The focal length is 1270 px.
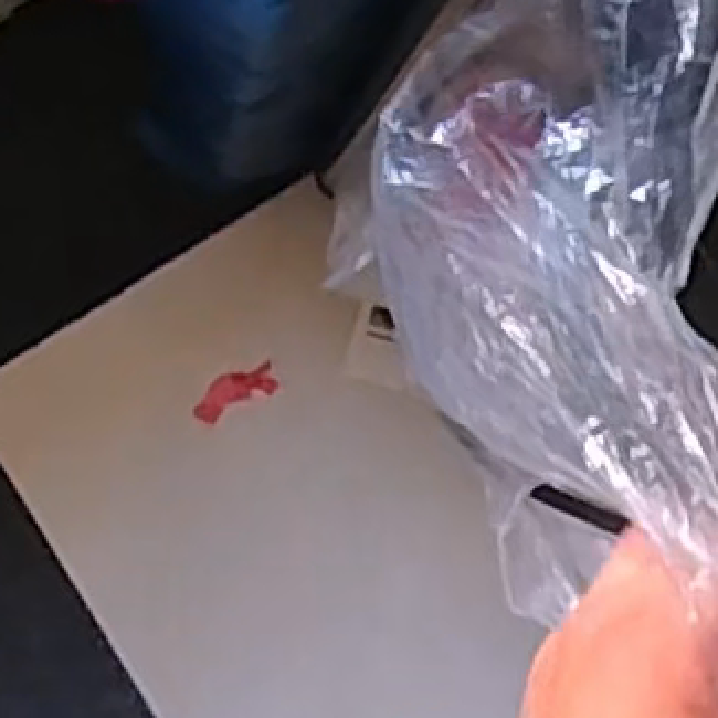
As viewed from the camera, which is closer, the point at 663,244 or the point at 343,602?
the point at 663,244

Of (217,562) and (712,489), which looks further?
(217,562)

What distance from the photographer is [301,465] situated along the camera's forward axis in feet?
3.671

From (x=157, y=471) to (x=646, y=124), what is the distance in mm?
749

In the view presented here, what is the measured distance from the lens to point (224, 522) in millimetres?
1101

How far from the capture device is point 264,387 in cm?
105.9

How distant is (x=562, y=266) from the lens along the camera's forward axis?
0.389m

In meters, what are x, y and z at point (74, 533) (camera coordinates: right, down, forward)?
(-0.236, 0.145, 1.048)

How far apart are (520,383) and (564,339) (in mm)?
18

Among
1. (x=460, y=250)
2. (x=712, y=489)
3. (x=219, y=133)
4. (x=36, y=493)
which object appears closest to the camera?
(x=712, y=489)

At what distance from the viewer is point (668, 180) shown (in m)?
0.406

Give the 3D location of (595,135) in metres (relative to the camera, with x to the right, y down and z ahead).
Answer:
(0.076, -0.073, 0.418)

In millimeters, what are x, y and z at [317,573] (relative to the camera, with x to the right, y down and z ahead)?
(-37, 184, 1110)

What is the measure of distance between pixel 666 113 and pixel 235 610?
30.36 inches

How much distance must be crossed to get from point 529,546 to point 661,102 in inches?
6.24

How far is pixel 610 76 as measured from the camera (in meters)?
0.409

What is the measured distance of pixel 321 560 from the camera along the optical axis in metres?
1.111

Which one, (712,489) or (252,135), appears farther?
(252,135)

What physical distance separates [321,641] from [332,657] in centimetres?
1.6

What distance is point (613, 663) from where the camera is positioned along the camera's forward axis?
0.320 meters

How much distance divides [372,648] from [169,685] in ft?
0.573

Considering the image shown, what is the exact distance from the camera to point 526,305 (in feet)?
1.211

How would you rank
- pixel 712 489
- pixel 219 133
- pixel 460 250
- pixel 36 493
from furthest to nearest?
pixel 36 493, pixel 219 133, pixel 460 250, pixel 712 489
